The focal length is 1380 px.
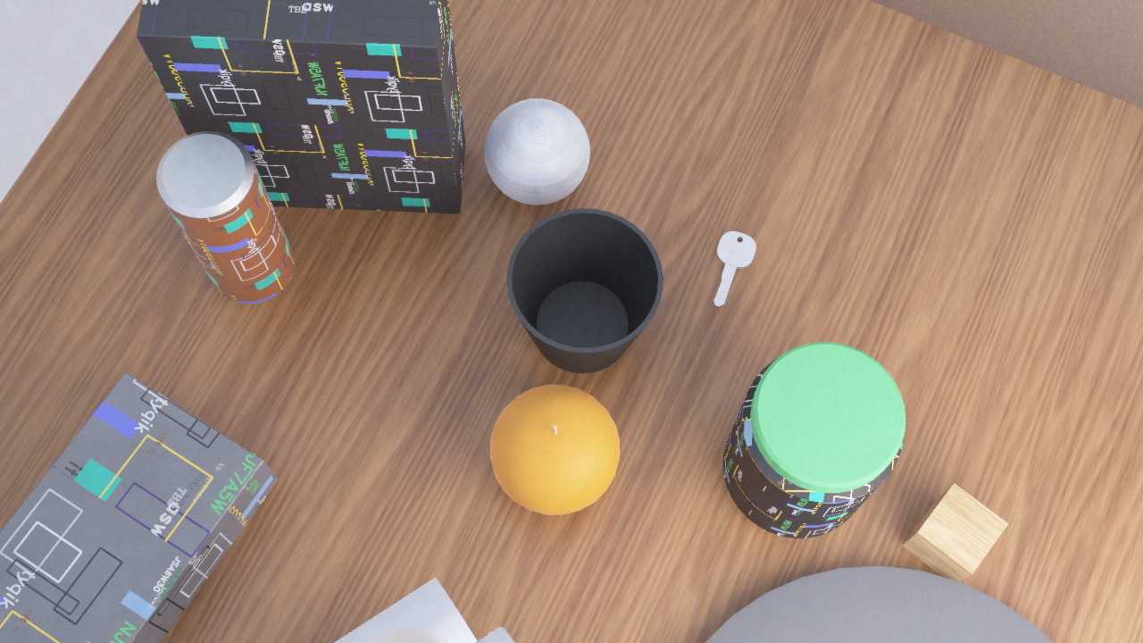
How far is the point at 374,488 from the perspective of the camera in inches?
32.41

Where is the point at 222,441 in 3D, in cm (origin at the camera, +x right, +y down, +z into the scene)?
(-19.9, 6.9, 78.4)

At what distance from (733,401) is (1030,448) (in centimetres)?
18.3

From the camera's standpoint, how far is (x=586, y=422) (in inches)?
30.35

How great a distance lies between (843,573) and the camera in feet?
2.603

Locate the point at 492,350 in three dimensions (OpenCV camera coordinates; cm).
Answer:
(-4.9, 1.8, 85.5)

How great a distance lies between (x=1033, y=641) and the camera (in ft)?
2.565

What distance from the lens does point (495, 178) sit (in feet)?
2.809

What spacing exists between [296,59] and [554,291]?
9.08 inches

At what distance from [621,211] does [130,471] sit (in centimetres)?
34.1

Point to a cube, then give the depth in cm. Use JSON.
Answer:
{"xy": [955, 534], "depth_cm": 78.0}

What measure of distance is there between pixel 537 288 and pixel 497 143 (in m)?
0.092

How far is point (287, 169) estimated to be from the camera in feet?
2.746

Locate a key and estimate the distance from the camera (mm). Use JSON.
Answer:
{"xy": [732, 260], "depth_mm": 876}

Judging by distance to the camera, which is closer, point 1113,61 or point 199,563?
point 199,563

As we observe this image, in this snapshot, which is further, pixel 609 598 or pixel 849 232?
pixel 849 232

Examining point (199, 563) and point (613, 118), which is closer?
point (199, 563)

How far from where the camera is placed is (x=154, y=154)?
0.901 m

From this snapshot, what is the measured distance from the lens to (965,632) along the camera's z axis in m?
0.786
